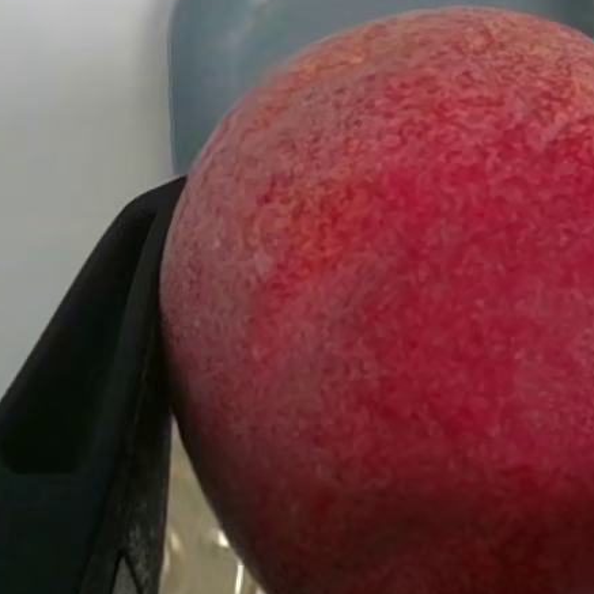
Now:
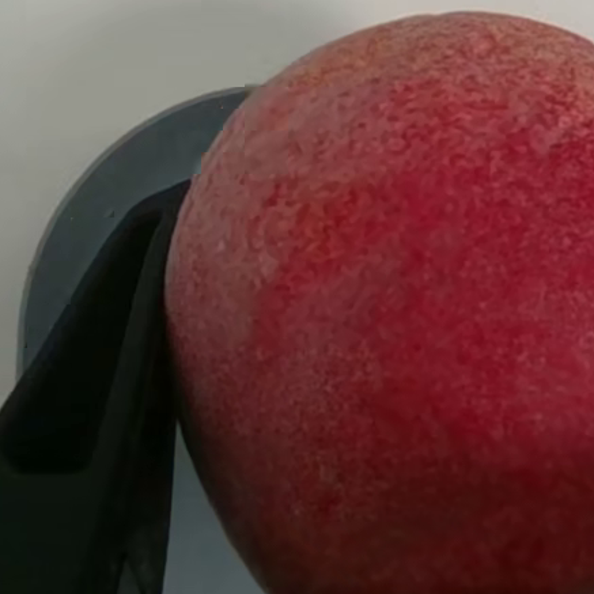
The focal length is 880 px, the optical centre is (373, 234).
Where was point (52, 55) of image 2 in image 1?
out of view
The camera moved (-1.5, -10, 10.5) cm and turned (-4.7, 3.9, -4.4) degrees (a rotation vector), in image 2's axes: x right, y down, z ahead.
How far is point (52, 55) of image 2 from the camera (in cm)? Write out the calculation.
In image 1: out of view, so can't triangulate
Depth by eye ~ 18.2 cm
